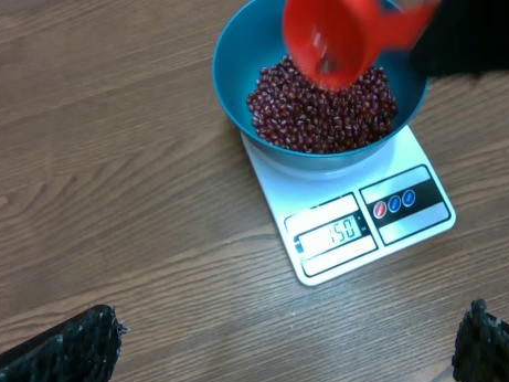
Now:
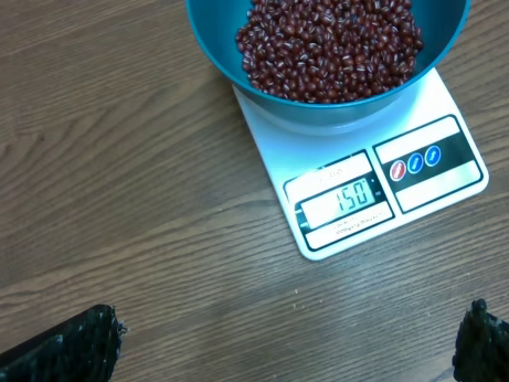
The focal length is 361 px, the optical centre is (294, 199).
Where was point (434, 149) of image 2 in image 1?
[409, 192]
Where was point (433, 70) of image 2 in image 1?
[406, 128]
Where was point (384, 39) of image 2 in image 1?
[367, 104]
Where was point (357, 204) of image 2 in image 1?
[346, 238]
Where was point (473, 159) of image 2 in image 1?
[442, 201]
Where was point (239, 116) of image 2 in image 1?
[246, 163]
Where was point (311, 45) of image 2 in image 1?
[309, 108]
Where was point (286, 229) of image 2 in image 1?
[286, 258]
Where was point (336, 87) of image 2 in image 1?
[328, 141]
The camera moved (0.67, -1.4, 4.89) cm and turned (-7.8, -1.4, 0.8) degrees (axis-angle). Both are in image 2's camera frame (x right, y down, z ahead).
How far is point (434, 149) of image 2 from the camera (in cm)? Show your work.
Same point in image 1: (409, 192)
Lens distortion: small
Without the rotation = (409, 192) rotated by (7.8, 1.4, -0.8) degrees = (420, 140)
Parallax in x = 420 − 434 = -14 px
Pixels from centre = 420 − 294 = 126 px
Depth = (focal length × move right − pixels from centre × move ahead) ÷ parallax = (361 × 0.67 − 126 × 4.89) ÷ (-14) = (241.87 − 616.14) ÷ (-14) = -374.27 ÷ (-14) = 26.7 cm
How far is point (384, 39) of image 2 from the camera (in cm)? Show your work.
Same point in image 1: (367, 104)
Lens distortion: small
Without the rotation = (367, 104) rotated by (7.8, 1.4, -0.8) degrees = (378, 47)
Parallax in y = 47 − 39 = 8 px, too small to triangulate
Depth ≈ 24.5 cm
